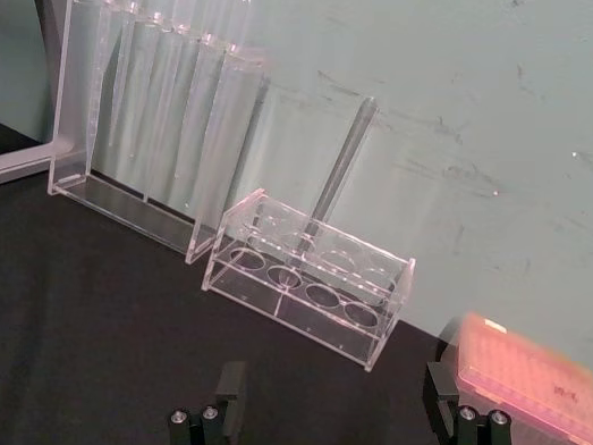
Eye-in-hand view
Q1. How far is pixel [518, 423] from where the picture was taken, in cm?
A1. 30.4

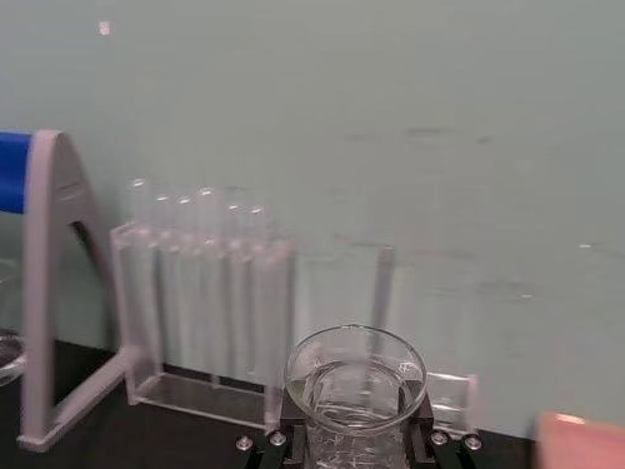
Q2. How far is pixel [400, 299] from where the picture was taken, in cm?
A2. 45.7

